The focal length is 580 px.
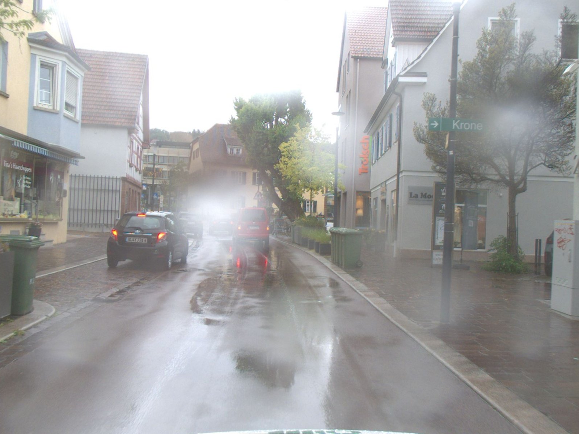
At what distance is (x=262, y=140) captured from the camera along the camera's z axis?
1483 inches

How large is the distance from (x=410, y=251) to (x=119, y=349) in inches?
641

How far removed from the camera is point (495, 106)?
58.0ft

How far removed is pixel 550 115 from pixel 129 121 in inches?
937

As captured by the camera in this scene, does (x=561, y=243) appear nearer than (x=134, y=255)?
Yes

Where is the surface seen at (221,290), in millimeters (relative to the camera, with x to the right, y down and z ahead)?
(-1334, 1389, 11486)

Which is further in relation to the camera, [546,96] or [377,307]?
[546,96]

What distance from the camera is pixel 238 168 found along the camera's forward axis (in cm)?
7638

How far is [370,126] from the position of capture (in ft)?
103

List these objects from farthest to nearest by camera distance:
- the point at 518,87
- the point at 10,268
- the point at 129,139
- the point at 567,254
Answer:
the point at 129,139 → the point at 518,87 → the point at 567,254 → the point at 10,268

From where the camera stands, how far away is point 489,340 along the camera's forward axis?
23.1 ft

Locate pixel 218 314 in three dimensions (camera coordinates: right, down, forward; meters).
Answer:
(-1.10, 1.44, 9.11)

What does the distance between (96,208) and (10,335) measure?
26763mm

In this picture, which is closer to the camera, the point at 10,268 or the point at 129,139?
the point at 10,268

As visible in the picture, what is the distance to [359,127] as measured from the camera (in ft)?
126

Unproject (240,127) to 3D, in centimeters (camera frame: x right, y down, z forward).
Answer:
(-323, -570, 3883)

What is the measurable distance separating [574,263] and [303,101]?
105ft

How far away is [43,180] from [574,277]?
1932cm

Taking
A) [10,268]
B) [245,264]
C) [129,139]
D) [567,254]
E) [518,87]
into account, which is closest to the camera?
[10,268]

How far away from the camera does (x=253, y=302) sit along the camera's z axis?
1016 cm

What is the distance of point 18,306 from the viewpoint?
26.7 ft

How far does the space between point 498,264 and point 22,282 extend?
14.3 metres

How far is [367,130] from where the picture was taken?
32.7 meters
